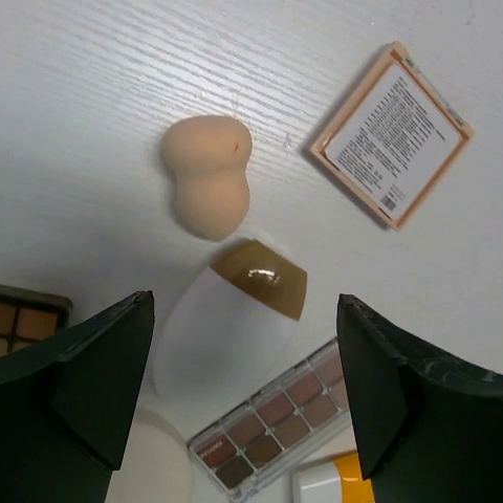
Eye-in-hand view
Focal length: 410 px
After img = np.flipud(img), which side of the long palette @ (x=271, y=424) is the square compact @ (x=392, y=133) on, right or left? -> right
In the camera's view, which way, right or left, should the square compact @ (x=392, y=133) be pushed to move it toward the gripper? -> left
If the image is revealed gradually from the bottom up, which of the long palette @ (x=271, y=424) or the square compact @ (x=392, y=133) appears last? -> the square compact
